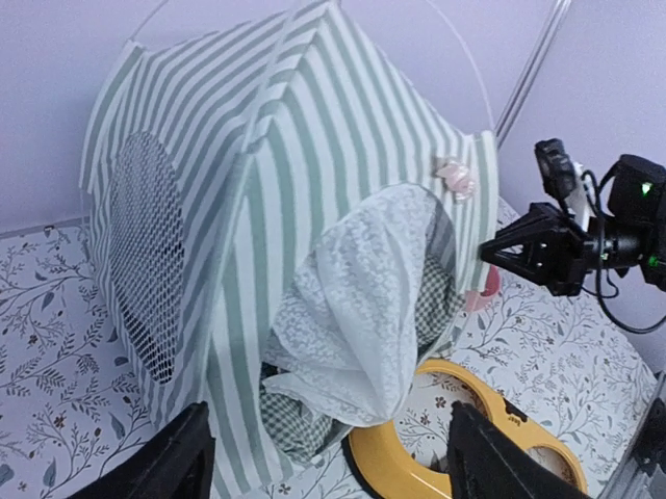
> What's the depth of point (x=562, y=287) in this frame? No need to be exact.
29 cm.
> Camera-to-point (x=346, y=174) range? No need to be exact.
19 cm.
> Depth estimate for point (x=547, y=94), please. No need to be exact.
72 cm.
> Am I right that point (x=377, y=161) is closer to the camera than point (x=72, y=364), or not?
Yes.
> What's the camera-distance offset of point (x=374, y=379) beyond point (x=369, y=157)? No need to be exact.
3 cm.
